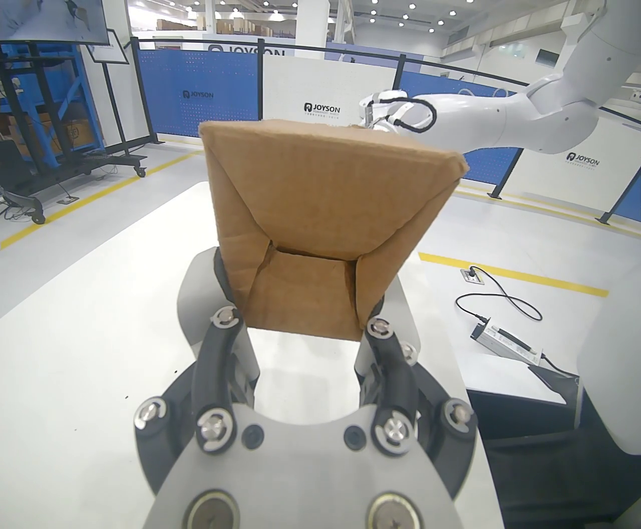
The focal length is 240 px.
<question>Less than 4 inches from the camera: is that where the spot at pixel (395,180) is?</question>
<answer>Yep</answer>
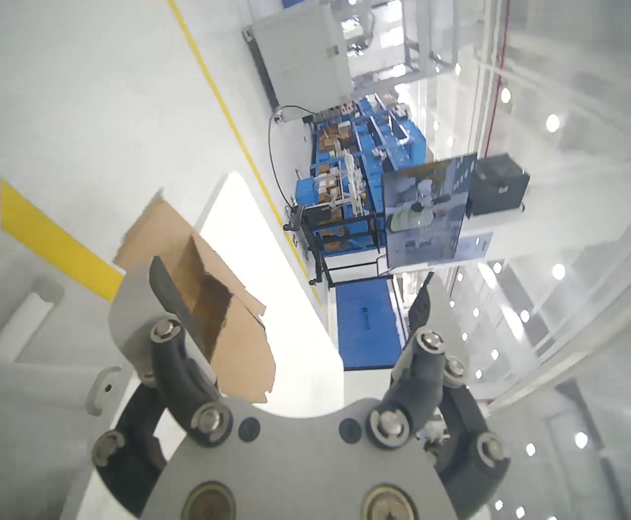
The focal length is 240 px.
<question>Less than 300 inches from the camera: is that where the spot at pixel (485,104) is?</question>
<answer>Yep</answer>
